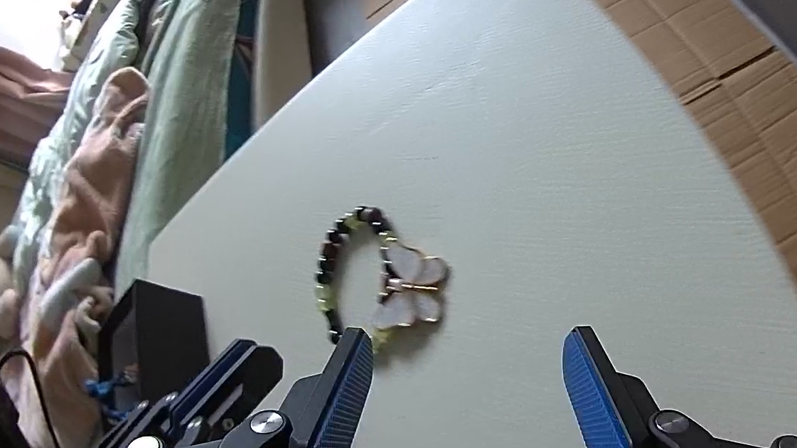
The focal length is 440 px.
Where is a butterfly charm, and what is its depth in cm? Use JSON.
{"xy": [412, 281], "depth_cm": 19.0}
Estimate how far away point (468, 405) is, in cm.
16.4
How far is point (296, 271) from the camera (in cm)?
23.8
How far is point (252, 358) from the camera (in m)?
0.159
